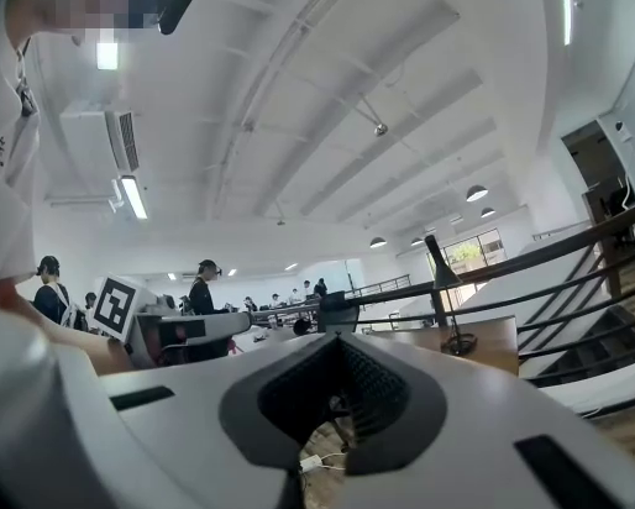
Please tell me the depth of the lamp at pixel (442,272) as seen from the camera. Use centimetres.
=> 74.1 cm
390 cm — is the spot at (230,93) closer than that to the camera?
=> Yep
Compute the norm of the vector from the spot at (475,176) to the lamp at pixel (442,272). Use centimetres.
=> 618.8 cm
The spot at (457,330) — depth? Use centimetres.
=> 64.4 cm
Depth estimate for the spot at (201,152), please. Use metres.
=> 2.624 m
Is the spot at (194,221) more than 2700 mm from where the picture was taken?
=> Yep
